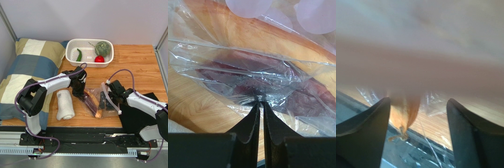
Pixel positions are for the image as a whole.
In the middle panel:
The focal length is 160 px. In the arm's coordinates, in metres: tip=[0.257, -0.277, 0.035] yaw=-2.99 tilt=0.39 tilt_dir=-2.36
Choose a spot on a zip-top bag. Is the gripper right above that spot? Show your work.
Zip-top bag: at (331, 69)
Spot straight below the gripper: (255, 91)
Offset right in the image ≈ 0.103 m
Offset up in the image ≈ 0.001 m
Image right, in the arm's axes = (cos(yaw), sin(yaw)) = (cos(-2.99), sin(-2.99)) = (-0.989, -0.151)
Image up, in the arm's axes = (-sin(yaw), cos(yaw)) = (0.151, -0.989)
Move = offset right · image right + offset up · image up = 0.103 · (-0.989, -0.151) + 0.001 · (0.151, -0.989) = (-0.102, -0.017) m
Goal = tip + move = (0.257, -0.277) + (-0.102, -0.017) = (0.155, -0.294) m
Length of the move = √((-0.102)² + (-0.017)²) = 0.103 m
Lined up (within 0.02 m)? 0.103 ≥ 0.02, so no
